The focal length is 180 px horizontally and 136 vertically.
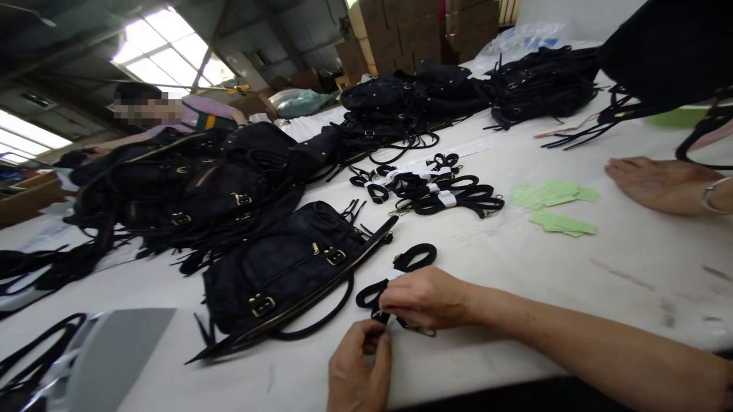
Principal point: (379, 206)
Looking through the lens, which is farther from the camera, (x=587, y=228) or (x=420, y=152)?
(x=420, y=152)

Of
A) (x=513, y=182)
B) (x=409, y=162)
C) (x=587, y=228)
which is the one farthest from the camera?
(x=409, y=162)

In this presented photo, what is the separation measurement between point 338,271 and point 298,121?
4.427 feet

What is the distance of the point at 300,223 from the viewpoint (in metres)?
0.422

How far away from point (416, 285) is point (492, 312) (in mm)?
91

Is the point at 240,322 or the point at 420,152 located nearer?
the point at 240,322

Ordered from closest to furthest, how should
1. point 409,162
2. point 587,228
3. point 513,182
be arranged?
point 587,228, point 513,182, point 409,162

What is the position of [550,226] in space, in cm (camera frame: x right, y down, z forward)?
(29.9, 4.7, 31.4)

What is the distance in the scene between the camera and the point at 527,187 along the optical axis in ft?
1.269

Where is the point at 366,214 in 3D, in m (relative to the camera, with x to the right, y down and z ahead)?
(-0.033, 0.028, 0.456)

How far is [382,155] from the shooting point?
64.9 cm

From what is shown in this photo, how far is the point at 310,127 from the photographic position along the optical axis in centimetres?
112.2

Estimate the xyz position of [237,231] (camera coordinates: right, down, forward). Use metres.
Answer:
(-0.354, 0.085, 0.447)

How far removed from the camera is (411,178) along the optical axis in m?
0.468

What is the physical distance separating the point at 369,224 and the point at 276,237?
0.719 ft

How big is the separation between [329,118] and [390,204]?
1.161 metres

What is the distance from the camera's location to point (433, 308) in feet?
0.636

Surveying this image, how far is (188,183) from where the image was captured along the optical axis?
487 mm

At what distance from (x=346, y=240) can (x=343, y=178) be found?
331mm

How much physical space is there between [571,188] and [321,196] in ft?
1.927

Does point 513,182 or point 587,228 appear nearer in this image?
point 587,228

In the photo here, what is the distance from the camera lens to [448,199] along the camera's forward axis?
0.390 meters

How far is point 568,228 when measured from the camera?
306 millimetres
